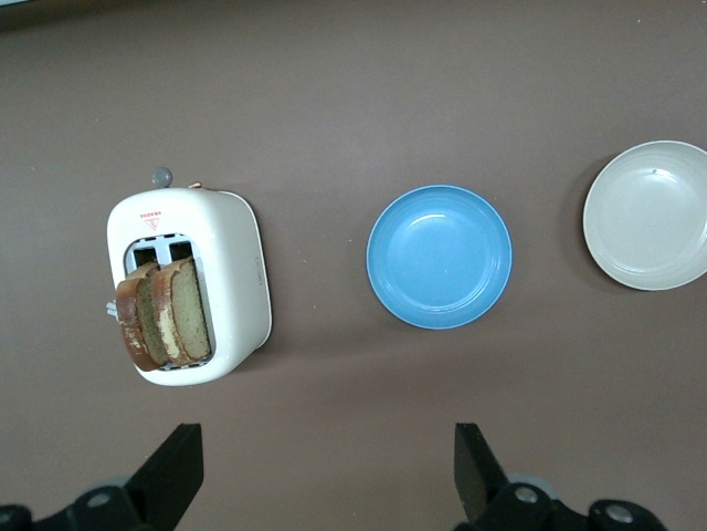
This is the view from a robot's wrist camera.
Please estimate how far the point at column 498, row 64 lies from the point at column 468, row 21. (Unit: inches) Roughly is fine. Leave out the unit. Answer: 3
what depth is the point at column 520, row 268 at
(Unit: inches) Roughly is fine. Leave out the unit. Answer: 24
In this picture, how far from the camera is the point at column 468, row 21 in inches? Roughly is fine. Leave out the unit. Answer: 23
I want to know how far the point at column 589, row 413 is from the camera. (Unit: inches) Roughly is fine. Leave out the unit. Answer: 25
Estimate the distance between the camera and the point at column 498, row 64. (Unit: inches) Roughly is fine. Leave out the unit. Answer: 23
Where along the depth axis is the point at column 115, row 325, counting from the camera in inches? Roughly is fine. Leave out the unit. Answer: 26
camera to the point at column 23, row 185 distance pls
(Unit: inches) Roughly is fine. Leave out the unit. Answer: 25
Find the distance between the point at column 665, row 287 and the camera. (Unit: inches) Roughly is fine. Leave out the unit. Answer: 23
